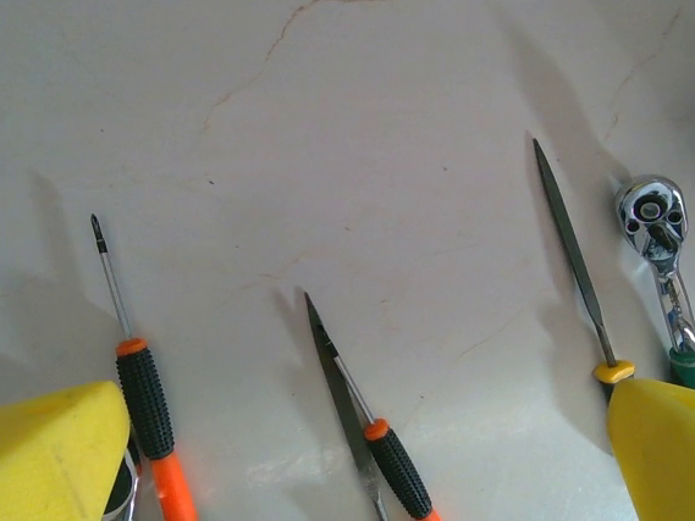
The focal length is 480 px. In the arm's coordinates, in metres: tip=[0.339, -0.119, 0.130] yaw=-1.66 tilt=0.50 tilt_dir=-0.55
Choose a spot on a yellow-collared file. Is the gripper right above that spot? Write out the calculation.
Yellow-collared file: pixel (572, 258)
Where the gripper would land: (303, 312)
Error right in the image ≈ 0.126 m
Error up in the image ≈ 0.018 m
Image right, in the arm's axes = (cos(yaw), sin(yaw)) = (cos(-1.66), sin(-1.66)) = (-0.089, -0.996)
Image up, in the arm's axes = (-sin(yaw), cos(yaw)) = (0.996, -0.089)
Move = error right * image right + error up * image up = 0.126 * (-0.089, -0.996) + 0.018 * (0.996, -0.089) = (0.007, -0.127) m
New position = tip + move = (0.339, -0.119) + (0.007, -0.127) = (0.346, -0.246) m
Distance to move = sqrt(0.007^2 + (-0.127)^2) = 0.127 m
Lined up (within 0.02 m)? 0.127 >= 0.02, so no
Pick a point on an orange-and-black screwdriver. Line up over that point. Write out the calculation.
Orange-and-black screwdriver: pixel (145, 397)
Where the gripper would land: (303, 312)
Error right in the image ≈ -0.062 m
Error up in the image ≈ -0.028 m
Image right, in the arm's axes = (cos(yaw), sin(yaw)) = (cos(-1.66), sin(-1.66)) = (-0.089, -0.996)
Image up, in the arm's axes = (-sin(yaw), cos(yaw)) = (0.996, -0.089)
Move = error right * image right + error up * image up = -0.062 * (-0.089, -0.996) + (-0.028) * (0.996, -0.089) = (-0.022, 0.064) m
New position = tip + move = (0.339, -0.119) + (-0.022, 0.064) = (0.317, -0.055) m
Distance to move = sqrt((-0.022)^2 + 0.064^2) = 0.068 m
Lined up to begin with (within 0.02 m)? 0.068 >= 0.02, so no
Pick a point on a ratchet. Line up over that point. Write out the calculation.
Ratchet: pixel (654, 220)
Where the gripper would land: (303, 312)
Error right in the image ≈ 0.156 m
Error up in the image ≈ 0.036 m
Image right, in the arm's axes = (cos(yaw), sin(yaw)) = (cos(-1.66), sin(-1.66)) = (-0.089, -0.996)
Image up, in the arm's axes = (-sin(yaw), cos(yaw)) = (0.996, -0.089)
Move = error right * image right + error up * image up = 0.156 * (-0.089, -0.996) + 0.036 * (0.996, -0.089) = (0.022, -0.159) m
New position = tip + move = (0.339, -0.119) + (0.022, -0.159) = (0.361, -0.278) m
Distance to move = sqrt(0.022^2 + (-0.159)^2) = 0.161 m
Lined up to begin with (within 0.02 m)? 0.161 >= 0.02, so no
